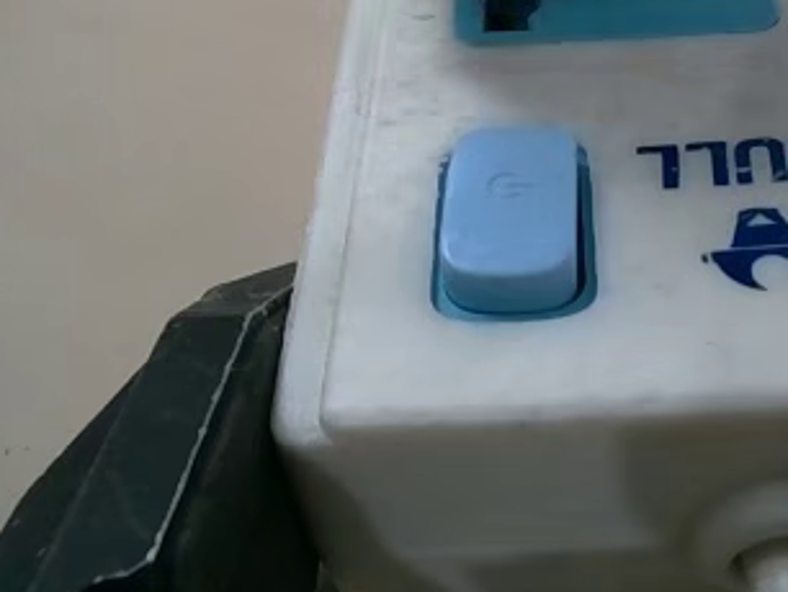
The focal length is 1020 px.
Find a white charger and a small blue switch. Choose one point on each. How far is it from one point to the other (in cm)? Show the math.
White charger: pixel (655, 328), depth ≈ 7.5 cm
Small blue switch: pixel (506, 238), depth ≈ 7.6 cm
Difference across the image ≈ 1.3 cm
Depth difference = 7.6 − 7.5 = 0.1 cm
Distance = √(difference across the image² + depth difference²) = √(1.3² + 0.1²) = 1.3 cm
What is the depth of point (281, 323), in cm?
8.1
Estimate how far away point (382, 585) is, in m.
0.082
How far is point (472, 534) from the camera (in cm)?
7.8
